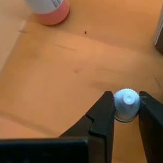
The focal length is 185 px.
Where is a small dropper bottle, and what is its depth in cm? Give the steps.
Location: (126, 103)
Edge pixels: (127, 88), (127, 122)
Span in pixels = 122 - 88 = 34 px
Physical span ≈ 1.9 cm
Distance = focal length * physical span / span in pixels = 185 * 1.9 / 34 = 10.3 cm
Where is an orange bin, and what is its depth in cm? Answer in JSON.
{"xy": [38, 72], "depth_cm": 16.8}
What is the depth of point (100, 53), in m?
0.168
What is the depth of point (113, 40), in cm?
17.1
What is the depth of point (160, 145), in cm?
6.7
